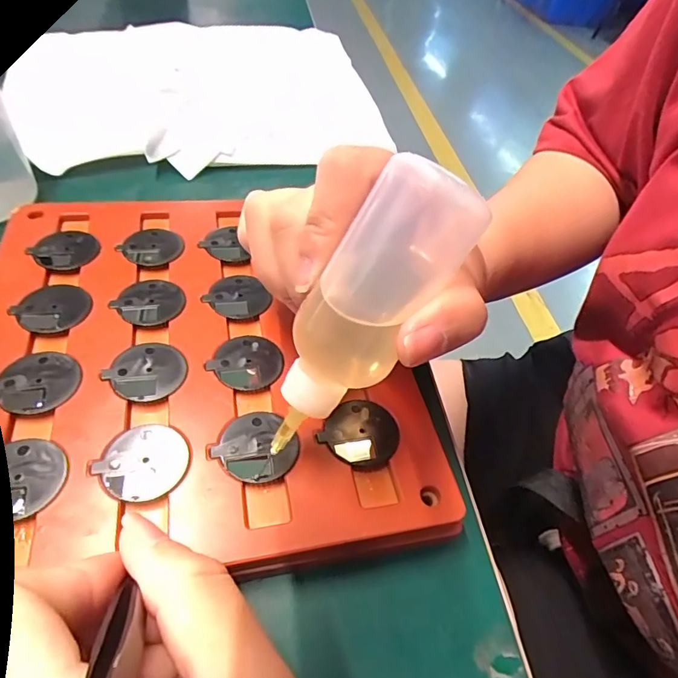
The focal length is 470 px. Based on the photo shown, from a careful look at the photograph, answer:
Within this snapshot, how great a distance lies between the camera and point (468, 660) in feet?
0.519

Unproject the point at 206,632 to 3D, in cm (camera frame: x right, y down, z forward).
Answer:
(-2.7, 6.1, 9.8)

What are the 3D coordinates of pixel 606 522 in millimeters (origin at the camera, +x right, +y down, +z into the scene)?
(121, 83, 214)

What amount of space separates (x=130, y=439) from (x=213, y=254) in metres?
0.107

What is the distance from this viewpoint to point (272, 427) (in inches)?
7.15

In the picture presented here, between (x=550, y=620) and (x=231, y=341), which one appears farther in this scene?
(x=550, y=620)

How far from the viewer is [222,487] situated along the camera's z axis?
0.164m

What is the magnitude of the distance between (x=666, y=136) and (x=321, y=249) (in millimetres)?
185

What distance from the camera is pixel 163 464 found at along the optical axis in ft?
0.544

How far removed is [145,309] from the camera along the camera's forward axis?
21.1cm

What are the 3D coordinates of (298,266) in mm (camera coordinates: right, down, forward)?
(-13, -24, 154)

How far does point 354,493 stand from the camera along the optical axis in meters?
0.169

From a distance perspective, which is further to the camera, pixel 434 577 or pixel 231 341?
pixel 231 341

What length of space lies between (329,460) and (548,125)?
26.5 centimetres

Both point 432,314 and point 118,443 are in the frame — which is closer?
point 432,314

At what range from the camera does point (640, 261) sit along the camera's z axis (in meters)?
0.206

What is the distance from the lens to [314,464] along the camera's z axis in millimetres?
173

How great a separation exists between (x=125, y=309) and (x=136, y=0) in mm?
609

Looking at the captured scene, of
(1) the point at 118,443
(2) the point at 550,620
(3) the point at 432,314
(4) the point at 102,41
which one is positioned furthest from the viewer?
(4) the point at 102,41

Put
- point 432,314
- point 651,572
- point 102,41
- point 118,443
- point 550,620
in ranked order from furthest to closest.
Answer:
point 102,41 > point 550,620 > point 651,572 > point 118,443 > point 432,314

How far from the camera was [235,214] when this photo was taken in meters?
0.266

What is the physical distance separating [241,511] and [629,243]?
0.662 ft
